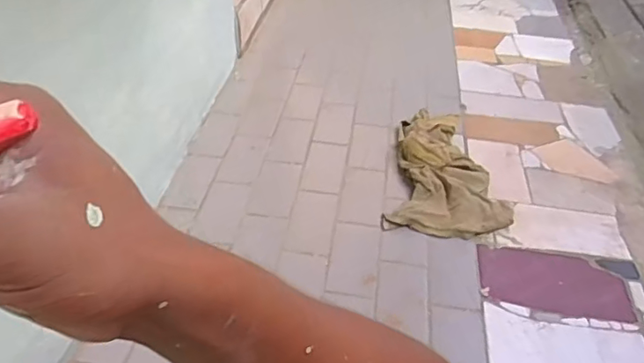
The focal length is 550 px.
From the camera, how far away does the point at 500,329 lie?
3.282 feet

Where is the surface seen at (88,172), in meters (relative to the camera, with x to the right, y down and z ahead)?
(-0.083, -0.003, 0.196)

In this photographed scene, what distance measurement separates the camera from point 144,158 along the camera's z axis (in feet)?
3.643

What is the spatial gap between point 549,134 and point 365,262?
0.676m

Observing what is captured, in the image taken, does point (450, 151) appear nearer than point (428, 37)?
Yes

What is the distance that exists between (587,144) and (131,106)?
1155 millimetres

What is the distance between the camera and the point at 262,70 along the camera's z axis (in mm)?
1762

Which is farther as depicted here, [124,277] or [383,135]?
[383,135]

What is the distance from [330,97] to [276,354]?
1378mm

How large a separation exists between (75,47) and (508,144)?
3.488 feet

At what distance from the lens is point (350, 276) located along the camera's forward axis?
1102 millimetres

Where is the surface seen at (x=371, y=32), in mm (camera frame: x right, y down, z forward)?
(180, -539, 1978)

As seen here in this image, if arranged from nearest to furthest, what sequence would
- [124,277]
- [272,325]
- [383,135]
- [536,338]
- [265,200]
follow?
1. [124,277]
2. [272,325]
3. [536,338]
4. [265,200]
5. [383,135]

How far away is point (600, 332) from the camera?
100.6cm

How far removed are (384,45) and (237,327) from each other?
1.763 m

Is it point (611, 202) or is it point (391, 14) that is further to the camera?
point (391, 14)

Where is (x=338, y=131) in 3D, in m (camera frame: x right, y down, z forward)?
(0.043, -0.133, 1.460)

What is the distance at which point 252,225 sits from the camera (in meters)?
1.191

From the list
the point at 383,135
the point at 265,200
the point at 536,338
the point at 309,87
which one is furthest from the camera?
the point at 309,87

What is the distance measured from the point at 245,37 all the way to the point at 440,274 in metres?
1.089

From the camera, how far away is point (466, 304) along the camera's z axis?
105.0 cm

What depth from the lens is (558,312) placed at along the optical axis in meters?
1.064

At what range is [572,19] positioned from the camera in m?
2.430
